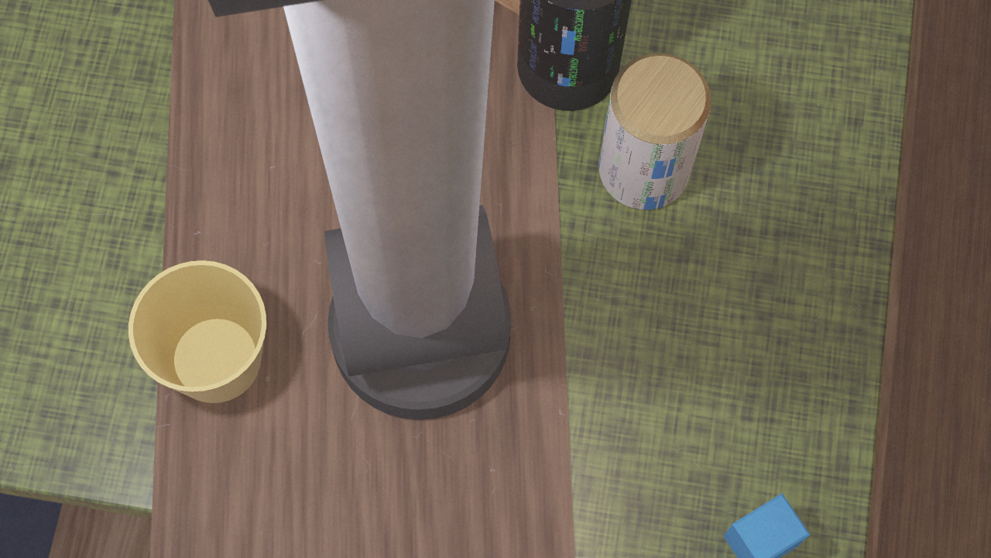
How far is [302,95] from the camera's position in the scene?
1.181 metres

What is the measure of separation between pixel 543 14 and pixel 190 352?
33.5cm

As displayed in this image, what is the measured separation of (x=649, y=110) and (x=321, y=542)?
359 mm

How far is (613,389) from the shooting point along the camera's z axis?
43.69 inches

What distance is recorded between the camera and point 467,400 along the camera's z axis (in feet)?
3.552

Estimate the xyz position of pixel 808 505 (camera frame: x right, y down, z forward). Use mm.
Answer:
(211, 153, 1083)

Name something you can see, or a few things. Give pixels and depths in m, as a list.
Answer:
- block (767, 531): 1.032 m

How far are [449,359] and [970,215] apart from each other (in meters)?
0.960

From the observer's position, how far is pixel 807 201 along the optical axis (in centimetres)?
115.8

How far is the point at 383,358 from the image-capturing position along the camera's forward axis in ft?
3.296

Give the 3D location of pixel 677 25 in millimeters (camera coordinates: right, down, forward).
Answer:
(137, -190, 1205)

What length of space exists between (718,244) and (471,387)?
213mm

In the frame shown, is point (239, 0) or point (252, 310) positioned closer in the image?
point (239, 0)

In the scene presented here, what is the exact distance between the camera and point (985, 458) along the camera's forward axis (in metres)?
1.585

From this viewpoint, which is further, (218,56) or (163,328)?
(218,56)

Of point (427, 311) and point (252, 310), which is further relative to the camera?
point (252, 310)

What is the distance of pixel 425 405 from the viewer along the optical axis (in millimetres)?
1069

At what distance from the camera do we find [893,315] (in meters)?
2.117
